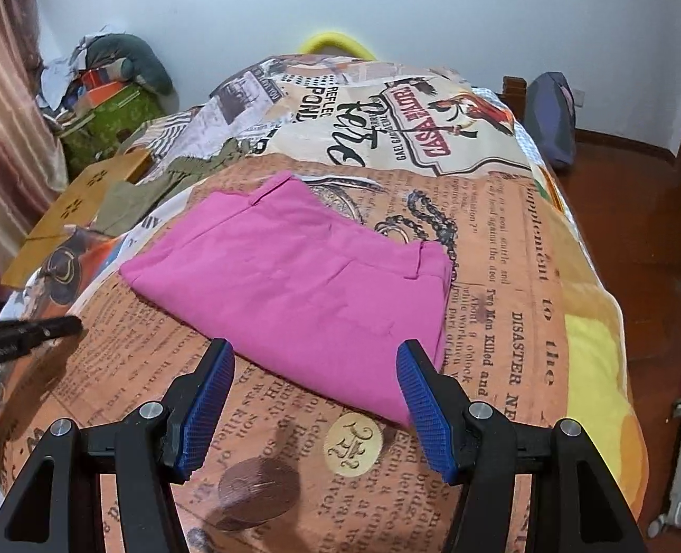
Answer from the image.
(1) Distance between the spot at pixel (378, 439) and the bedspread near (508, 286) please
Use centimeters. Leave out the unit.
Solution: 17.4
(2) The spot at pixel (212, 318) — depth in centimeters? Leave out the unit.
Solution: 20.4
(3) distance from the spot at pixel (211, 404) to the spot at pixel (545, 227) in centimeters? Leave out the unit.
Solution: 34.2
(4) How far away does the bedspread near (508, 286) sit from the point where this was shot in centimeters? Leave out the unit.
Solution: 25.6
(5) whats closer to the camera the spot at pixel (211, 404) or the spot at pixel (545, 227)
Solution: spot at pixel (211, 404)
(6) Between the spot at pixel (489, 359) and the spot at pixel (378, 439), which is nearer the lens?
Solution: spot at pixel (378, 439)
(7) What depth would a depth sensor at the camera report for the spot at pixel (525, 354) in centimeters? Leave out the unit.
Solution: 20.7
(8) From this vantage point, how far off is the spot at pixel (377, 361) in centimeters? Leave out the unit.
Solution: 18.4
